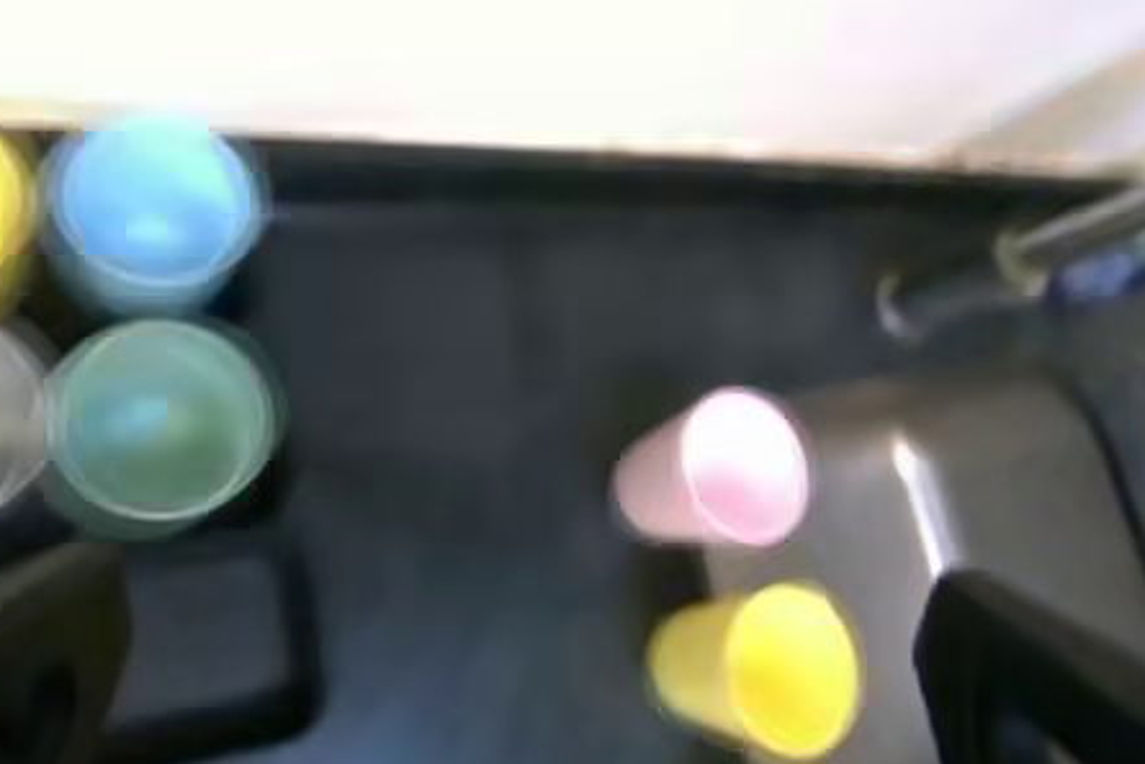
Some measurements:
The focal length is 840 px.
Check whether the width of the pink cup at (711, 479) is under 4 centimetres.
no
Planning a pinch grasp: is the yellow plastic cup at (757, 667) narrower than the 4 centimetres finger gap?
no
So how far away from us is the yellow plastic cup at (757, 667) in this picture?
It's 41.4 centimetres away.
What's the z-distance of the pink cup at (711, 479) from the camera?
43.5 centimetres.
